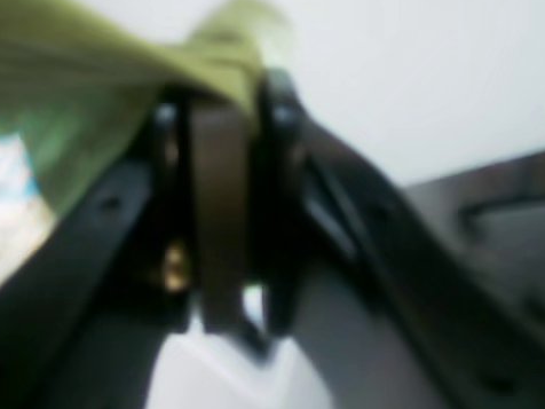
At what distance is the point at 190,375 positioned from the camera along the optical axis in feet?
2.220

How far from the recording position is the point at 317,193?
0.087 m

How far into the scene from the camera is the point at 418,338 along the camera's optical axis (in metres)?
0.064

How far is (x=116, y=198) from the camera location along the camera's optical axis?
0.085 meters

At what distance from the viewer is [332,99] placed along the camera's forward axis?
0.582m

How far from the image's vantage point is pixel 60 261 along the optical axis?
0.241ft

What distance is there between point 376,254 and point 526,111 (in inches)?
21.34

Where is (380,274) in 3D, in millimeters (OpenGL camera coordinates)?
(12, -8, -71)

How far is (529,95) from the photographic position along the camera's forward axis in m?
0.550

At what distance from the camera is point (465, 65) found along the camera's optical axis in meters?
0.536

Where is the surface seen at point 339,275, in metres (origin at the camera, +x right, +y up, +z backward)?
(0.008, -0.009, -0.079)

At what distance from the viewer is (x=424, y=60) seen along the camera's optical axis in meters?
0.537

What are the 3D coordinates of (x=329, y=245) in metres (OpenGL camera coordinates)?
(0.007, -0.005, -0.082)
